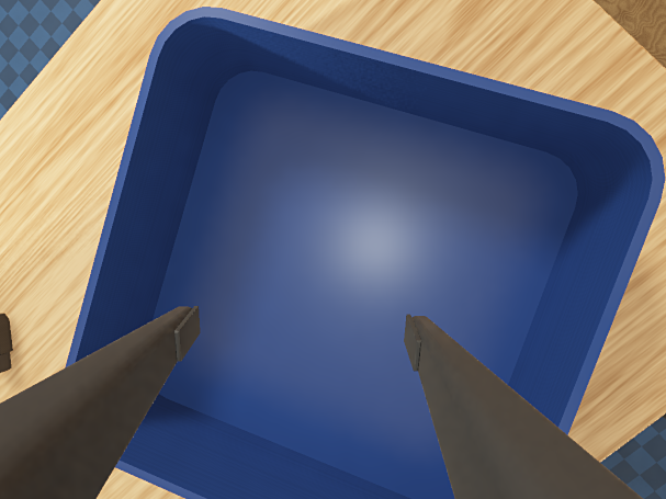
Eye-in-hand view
Prompt: i need the depth for the bin at x=346, y=242
Give it in inches.
Response: 12.4in

Prompt: How far is the surface at x=411, y=186 from the bin at x=346, y=242? Give it in inches.
Response: 2.6in

Prompt: how far is it the surface at x=585, y=374 to the surface at x=189, y=196
Give it in inches.
Response: 11.8in

Prompt: Can you tell me whether the surface at x=411, y=186 or the surface at x=65, y=359 is closer to the camera?
Response: The surface at x=411, y=186

